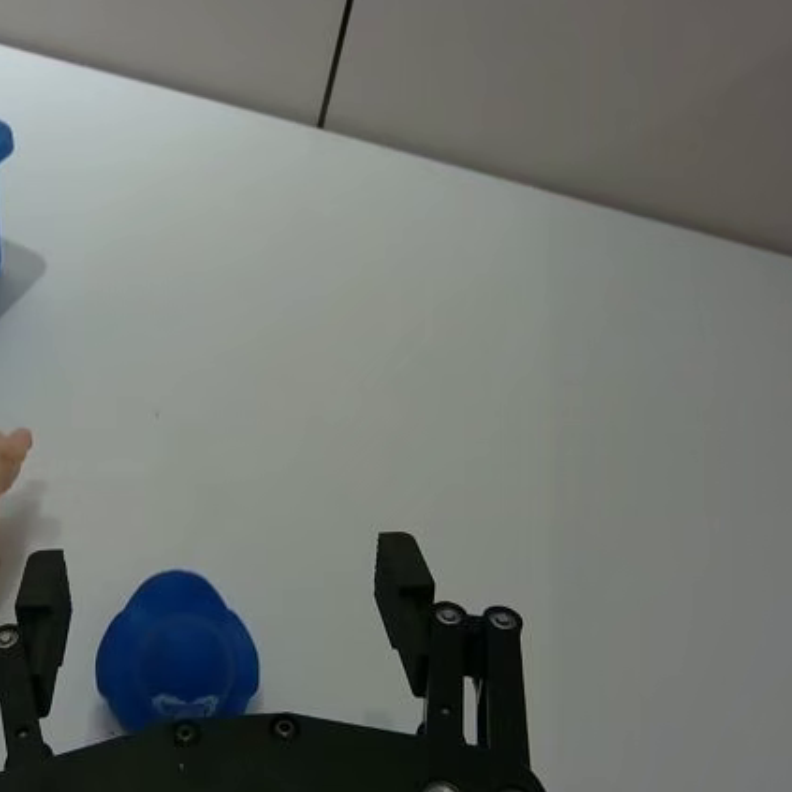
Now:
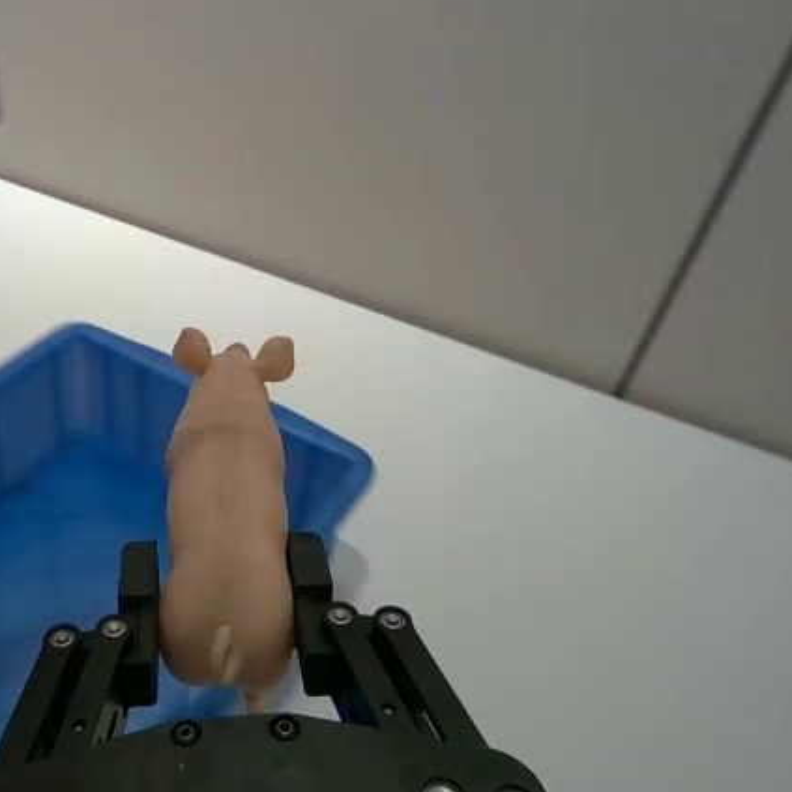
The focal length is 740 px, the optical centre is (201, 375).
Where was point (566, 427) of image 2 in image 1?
[262, 152]
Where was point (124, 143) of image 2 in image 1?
out of view
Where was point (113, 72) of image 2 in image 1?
out of view
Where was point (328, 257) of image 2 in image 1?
[35, 16]
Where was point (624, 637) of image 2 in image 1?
[286, 300]
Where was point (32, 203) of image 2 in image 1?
out of view
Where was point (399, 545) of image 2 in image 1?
[81, 249]
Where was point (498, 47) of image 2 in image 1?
out of view
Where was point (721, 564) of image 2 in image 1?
[384, 243]
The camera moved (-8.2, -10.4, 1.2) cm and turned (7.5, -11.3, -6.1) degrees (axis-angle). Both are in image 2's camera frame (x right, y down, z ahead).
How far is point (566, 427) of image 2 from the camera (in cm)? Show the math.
Match in image 1: (262, 152)
Lens distortion: small
With the camera's turn undone = (262, 152) rotated by (-7.5, 11.3, 6.1) degrees = (428, 263)
Disparity in y = 263 - 427 = -164 px
Pixels from centre = 263 - 375 = -112 px
Depth = (focal length * move down - pixels from centre * move ahead) / disparity = (740 * (-10.4) - (-112) * 1.2) / (-164) = (-7696 - (-134.4)) / (-164) = -7561.6 / (-164) = 46.1 cm
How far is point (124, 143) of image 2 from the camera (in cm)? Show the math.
Match in image 1: out of view, so can't triangulate
Estimated depth ≈ 60.6 cm
